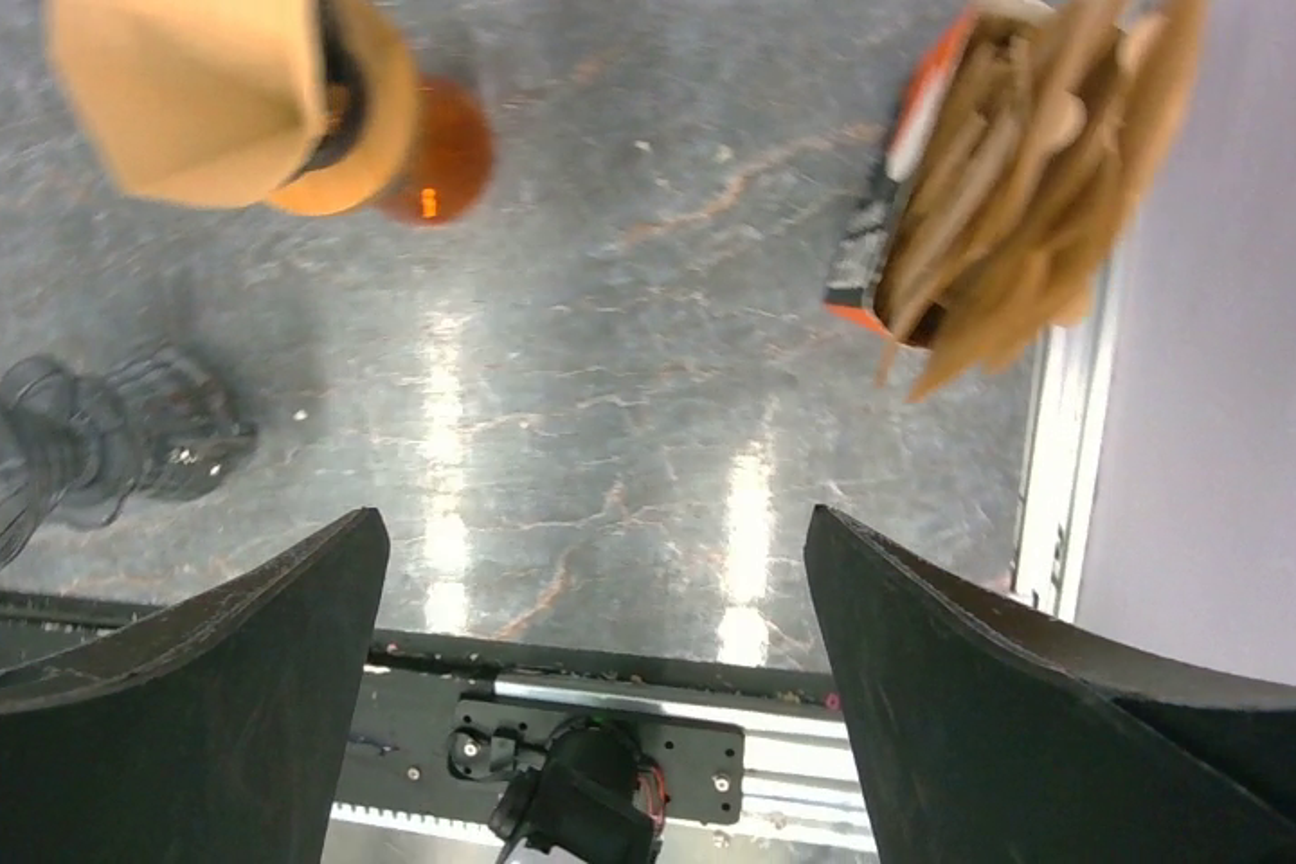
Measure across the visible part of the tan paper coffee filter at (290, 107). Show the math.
True size ≈ 12.9 cm
Opposite edges: (72, 107), (416, 107)
Apparent size = 416 - 72 = 344 px
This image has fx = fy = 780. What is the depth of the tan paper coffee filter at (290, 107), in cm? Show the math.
Distance = focal length · true size / apparent size = 780 · 12.9 / 344 = 29.2 cm
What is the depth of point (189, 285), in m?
0.529
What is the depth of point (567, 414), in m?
0.500
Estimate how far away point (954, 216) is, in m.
0.289
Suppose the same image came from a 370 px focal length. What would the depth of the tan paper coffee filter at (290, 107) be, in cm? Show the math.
Distance = focal length · true size / apparent size = 370 · 12.9 / 344 = 13.9 cm
